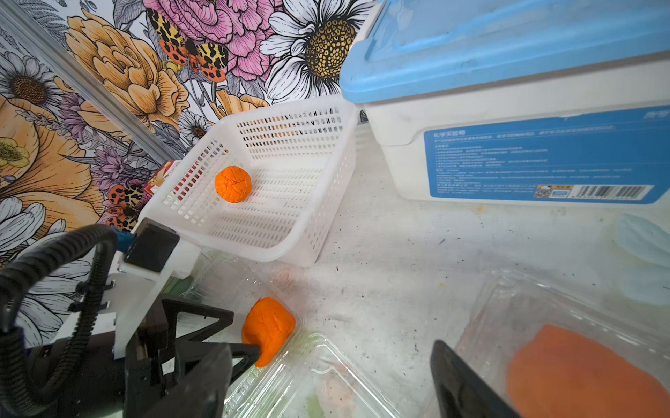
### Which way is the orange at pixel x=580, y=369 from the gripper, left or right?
right

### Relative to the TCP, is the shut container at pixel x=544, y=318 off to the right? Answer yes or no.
yes

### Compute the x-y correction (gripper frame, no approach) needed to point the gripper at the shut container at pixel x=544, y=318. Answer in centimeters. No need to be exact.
19 to the right and 8 down

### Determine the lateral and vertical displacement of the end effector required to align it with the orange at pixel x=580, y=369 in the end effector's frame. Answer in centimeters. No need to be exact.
15 to the right and 5 down

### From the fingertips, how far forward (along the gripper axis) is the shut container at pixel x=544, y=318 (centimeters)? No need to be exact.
9

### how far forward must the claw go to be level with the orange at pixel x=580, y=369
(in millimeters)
28

